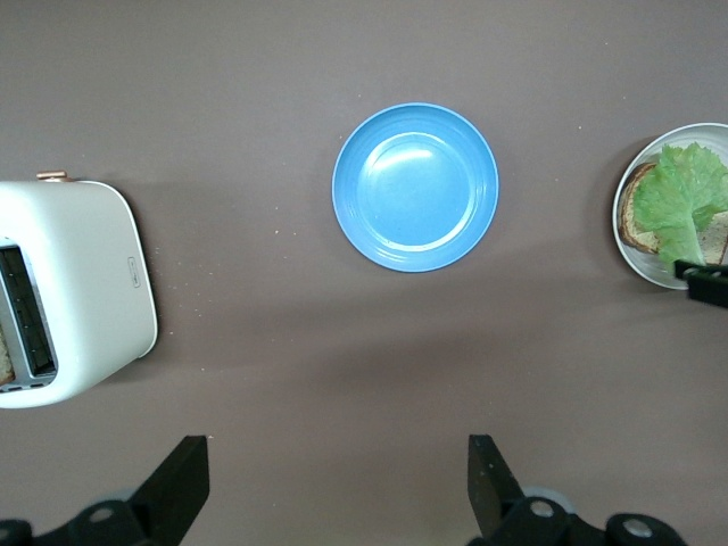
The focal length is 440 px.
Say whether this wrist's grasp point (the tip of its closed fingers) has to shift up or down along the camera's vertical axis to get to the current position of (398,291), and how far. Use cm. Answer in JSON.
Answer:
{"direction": "up", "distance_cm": 4.4}

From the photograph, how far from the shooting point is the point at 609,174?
541mm

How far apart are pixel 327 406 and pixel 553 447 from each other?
1.047ft

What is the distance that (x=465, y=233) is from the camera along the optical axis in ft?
1.785

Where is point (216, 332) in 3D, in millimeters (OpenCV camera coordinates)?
(-201, 73, 586)

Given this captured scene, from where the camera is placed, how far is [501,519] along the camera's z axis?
0.112 m

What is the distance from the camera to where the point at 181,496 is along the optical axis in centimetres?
12.9

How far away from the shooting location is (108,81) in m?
0.529

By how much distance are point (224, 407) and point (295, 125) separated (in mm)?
387

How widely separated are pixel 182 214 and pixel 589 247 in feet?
1.702

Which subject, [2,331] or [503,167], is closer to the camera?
[2,331]

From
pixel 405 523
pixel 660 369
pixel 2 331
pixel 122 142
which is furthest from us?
pixel 405 523

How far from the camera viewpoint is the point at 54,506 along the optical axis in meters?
0.639

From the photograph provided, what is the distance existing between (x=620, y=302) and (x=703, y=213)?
5.42 inches

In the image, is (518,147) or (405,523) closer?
(518,147)

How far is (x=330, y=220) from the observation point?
557 mm

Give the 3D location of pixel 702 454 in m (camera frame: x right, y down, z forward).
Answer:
(0.464, 0.245, 0.606)

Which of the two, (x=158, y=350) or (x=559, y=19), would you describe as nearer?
(x=559, y=19)

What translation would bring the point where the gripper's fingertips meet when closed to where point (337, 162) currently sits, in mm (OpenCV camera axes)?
(-26, -200, 359)

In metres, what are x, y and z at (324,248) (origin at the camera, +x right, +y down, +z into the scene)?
(-0.055, -0.038, 0.563)

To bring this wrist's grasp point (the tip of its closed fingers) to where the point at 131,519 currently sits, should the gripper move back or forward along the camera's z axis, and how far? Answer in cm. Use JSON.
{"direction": "back", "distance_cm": 6.2}

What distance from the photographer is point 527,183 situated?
1.785ft

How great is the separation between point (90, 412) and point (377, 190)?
1.644ft

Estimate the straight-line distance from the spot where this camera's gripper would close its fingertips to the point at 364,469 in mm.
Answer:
500

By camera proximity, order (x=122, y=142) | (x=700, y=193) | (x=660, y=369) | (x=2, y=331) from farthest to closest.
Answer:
1. (x=660, y=369)
2. (x=122, y=142)
3. (x=700, y=193)
4. (x=2, y=331)

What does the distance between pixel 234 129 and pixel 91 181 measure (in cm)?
19.4

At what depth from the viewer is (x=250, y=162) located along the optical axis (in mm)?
545
